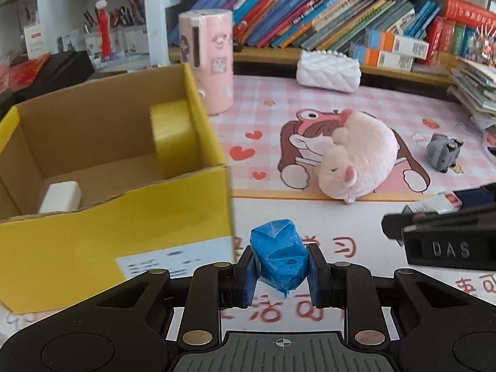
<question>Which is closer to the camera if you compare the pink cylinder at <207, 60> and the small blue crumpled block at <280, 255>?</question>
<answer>The small blue crumpled block is closer to the camera.</answer>
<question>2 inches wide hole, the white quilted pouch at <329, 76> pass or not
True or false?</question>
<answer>False.</answer>
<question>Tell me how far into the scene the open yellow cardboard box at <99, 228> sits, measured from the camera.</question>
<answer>I'd estimate 15.5 centimetres.</answer>
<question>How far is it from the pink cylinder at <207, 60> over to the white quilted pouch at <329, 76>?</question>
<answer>Around 23.9 centimetres.</answer>
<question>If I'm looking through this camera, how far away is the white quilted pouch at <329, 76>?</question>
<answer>Looks like 52.7 centimetres.</answer>
